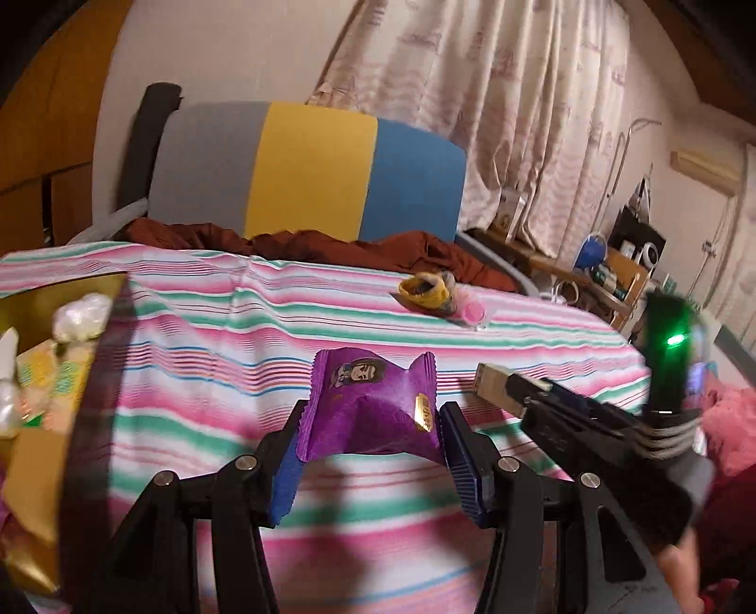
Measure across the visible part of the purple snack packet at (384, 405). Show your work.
True size ≈ 4.7 cm
Edges: (307, 404), (435, 406)
Size in the image = √((435 - 307)² + (406 - 404)²) = 128 px
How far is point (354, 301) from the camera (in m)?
0.357
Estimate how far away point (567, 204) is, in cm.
121.6
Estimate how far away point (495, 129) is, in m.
0.935
